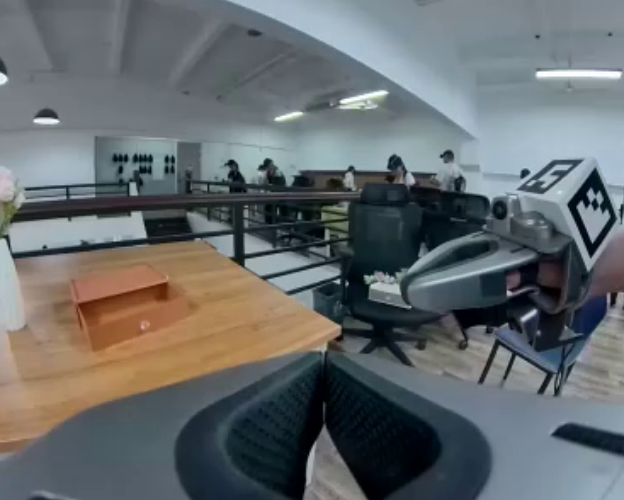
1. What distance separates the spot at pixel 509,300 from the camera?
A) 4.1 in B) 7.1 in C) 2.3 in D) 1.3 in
B) 7.1 in
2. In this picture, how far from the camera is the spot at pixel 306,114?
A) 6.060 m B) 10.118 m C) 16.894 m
A) 6.060 m
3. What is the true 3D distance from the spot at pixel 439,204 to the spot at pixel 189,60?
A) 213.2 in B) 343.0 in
A) 213.2 in
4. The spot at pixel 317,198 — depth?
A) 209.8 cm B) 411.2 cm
A) 209.8 cm
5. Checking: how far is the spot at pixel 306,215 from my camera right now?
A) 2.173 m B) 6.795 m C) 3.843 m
C) 3.843 m
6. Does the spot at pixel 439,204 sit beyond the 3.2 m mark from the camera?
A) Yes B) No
B) No
